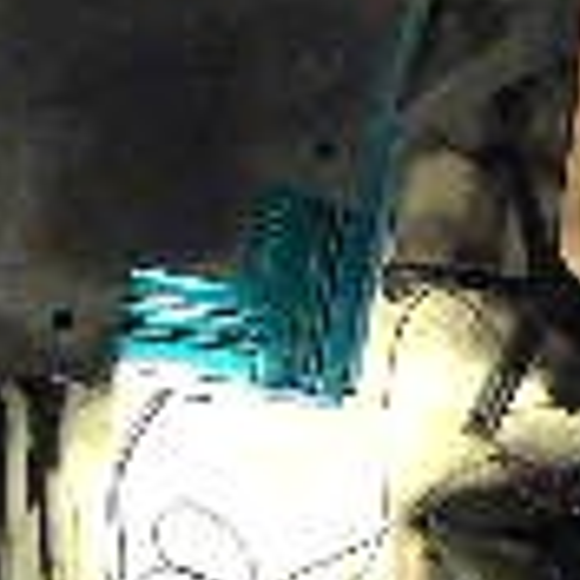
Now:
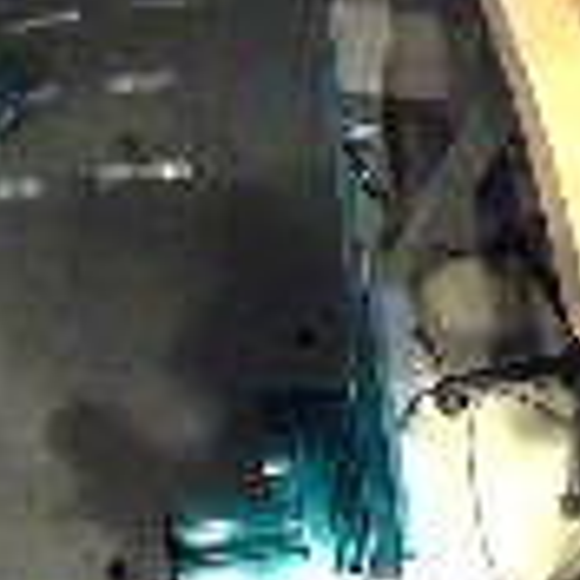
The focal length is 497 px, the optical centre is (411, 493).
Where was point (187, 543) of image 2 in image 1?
[139, 317]
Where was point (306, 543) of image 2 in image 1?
[257, 350]
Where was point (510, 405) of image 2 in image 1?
[452, 308]
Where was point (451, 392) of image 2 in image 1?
[399, 278]
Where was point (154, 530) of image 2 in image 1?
[114, 290]
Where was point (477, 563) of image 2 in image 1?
[370, 448]
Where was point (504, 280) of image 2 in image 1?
[487, 189]
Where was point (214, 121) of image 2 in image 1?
out of view
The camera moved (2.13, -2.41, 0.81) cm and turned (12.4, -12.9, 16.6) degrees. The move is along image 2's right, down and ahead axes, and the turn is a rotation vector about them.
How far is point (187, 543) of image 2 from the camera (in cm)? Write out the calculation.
In image 1: (139, 317)
Lens distortion: too large to triangulate
Depth by eye ≈ 21.0 cm
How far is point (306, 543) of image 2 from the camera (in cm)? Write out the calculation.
In image 1: (257, 350)
Lens distortion: too large to triangulate
Depth by eye ≈ 22.9 cm
